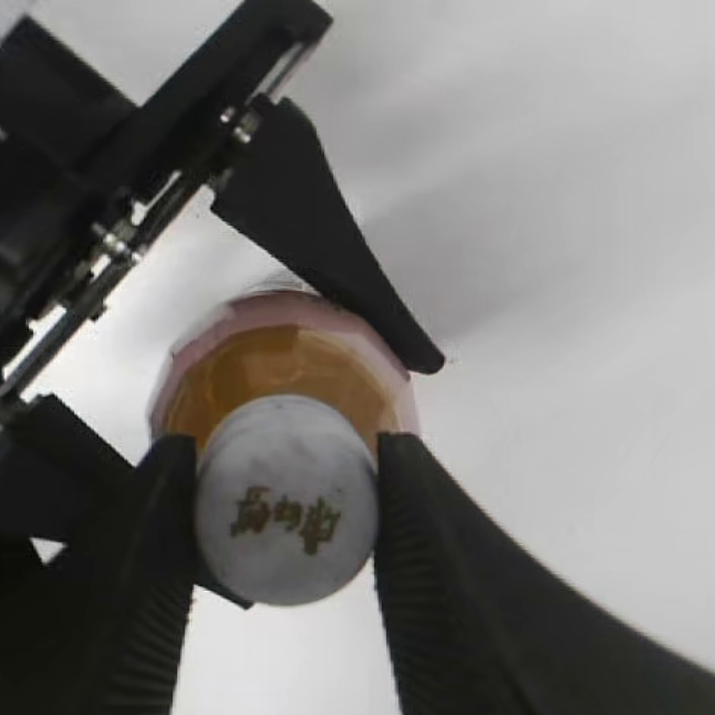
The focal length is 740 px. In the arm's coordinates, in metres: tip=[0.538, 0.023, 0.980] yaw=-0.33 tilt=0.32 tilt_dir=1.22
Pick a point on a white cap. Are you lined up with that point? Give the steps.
White cap: at (285, 518)
Where the gripper would land: (288, 491)
Gap right in the picture ≈ 0.000 m
Gap up in the picture ≈ 0.001 m
Picture right, in the arm's axes = (cos(yaw), sin(yaw)) = (cos(-0.33), sin(-0.33)) = (0.946, -0.324)
Picture up, in the arm's axes = (-sin(yaw), cos(yaw)) = (0.324, 0.946)
Move = gap right * picture right + gap up * picture up = 0.000 * (0.946, -0.324) + 0.001 * (0.324, 0.946) = (0.000, 0.001) m
Goal = tip + move = (0.538, 0.023) + (0.000, 0.001) = (0.538, 0.024) m
Length of the move = sqrt(0.000^2 + 0.001^2) = 0.001 m
Lined up (within 0.02 m)? 0.001 < 0.02, so yes
